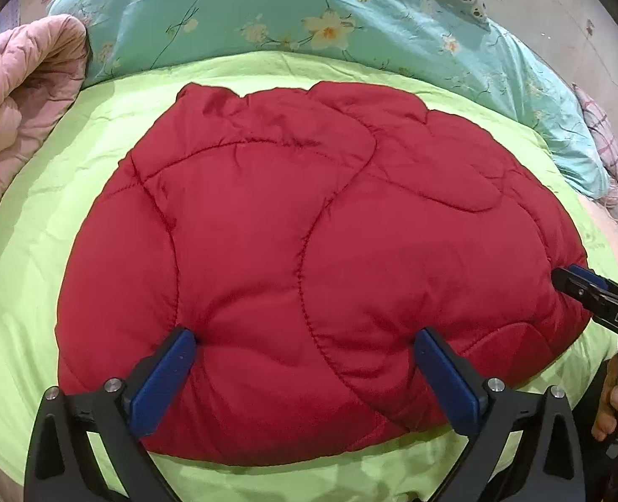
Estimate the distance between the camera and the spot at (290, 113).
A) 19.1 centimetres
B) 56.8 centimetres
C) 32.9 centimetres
A) 19.1 centimetres
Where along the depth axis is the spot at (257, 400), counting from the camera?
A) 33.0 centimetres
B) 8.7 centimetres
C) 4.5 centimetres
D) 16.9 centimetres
B) 8.7 centimetres
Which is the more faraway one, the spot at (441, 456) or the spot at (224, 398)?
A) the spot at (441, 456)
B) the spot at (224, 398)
A) the spot at (441, 456)
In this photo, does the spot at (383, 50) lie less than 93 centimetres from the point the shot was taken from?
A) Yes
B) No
A) Yes
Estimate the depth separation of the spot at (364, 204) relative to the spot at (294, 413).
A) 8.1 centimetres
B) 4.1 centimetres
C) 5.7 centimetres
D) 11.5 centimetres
B) 4.1 centimetres
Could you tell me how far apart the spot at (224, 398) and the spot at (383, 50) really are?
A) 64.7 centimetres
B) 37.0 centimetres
A) 64.7 centimetres
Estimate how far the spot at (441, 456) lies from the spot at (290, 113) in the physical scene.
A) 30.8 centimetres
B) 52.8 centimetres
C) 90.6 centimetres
A) 30.8 centimetres
